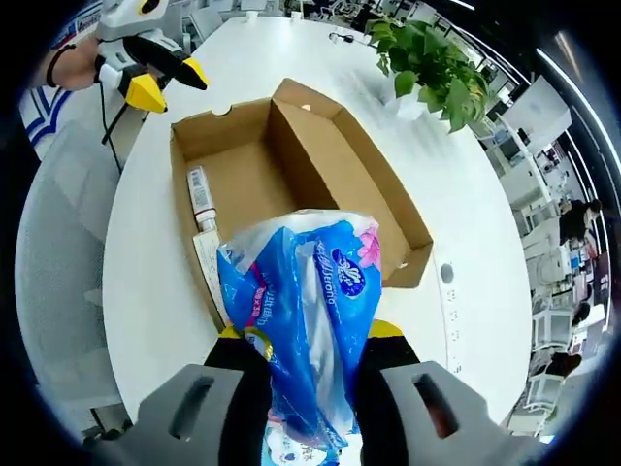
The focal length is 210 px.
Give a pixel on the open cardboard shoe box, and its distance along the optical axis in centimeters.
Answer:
[281, 175], 30.8 centimeters

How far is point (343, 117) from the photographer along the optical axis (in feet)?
1.131

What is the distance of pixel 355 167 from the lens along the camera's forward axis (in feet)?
1.008

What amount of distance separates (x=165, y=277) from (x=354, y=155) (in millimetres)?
350

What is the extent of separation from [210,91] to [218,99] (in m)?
0.052

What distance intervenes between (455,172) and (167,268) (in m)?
0.676

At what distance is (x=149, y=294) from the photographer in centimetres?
20.4

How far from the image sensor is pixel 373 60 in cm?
65.6

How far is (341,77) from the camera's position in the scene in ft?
1.633

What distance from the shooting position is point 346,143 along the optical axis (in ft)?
1.122

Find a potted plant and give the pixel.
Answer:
[432, 68]

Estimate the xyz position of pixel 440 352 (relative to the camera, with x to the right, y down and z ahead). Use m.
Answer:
(0.231, 0.223, 0.264)

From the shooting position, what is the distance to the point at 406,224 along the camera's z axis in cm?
30.2

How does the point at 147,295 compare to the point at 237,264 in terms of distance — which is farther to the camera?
the point at 147,295

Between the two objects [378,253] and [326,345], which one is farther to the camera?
[378,253]

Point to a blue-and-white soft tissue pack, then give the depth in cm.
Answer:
(305, 311), 7.3 cm

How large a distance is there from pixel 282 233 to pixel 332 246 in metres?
0.022

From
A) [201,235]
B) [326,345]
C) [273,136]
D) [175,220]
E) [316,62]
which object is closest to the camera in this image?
[326,345]

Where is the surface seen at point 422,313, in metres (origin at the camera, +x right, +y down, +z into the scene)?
(0.185, 0.140, 0.285)

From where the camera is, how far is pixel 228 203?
0.896ft
